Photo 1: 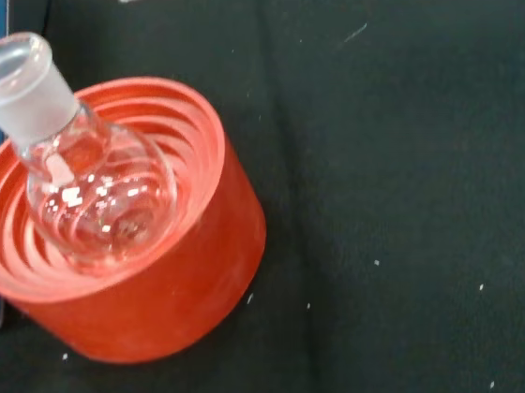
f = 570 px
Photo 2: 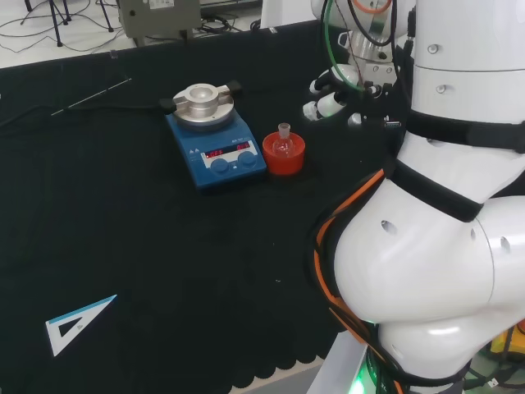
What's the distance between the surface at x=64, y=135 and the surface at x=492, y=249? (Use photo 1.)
14.5 cm

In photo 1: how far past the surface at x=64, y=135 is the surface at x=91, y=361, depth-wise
3.2 cm

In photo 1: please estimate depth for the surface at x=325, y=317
19.5 cm

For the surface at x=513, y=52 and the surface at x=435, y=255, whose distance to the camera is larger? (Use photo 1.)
the surface at x=513, y=52

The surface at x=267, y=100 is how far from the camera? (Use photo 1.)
27.0 cm

